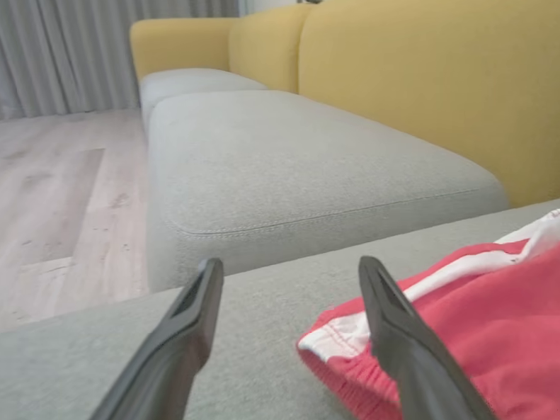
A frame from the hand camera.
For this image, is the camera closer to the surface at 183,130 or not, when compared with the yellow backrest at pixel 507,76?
no
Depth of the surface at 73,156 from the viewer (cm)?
about 190.0 cm
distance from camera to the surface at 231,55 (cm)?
about 240.0 cm
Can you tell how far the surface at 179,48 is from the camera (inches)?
about 95.2 in
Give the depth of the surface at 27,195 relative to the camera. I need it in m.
about 1.423 m
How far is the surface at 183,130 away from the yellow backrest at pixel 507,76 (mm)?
about 637 mm
